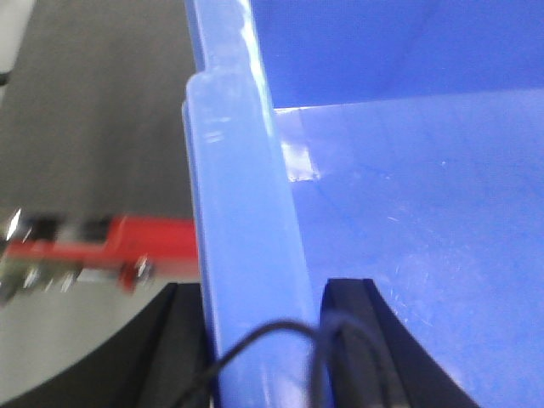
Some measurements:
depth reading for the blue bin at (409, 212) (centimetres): 29.6
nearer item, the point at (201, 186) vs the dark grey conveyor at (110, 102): point at (201, 186)
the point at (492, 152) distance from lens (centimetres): 32.7
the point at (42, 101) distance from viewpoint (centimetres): 53.0
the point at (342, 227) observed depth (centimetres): 28.6
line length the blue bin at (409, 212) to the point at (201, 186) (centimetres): 22.3
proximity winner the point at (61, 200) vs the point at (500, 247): point at (500, 247)
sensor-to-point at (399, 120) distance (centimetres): 32.2
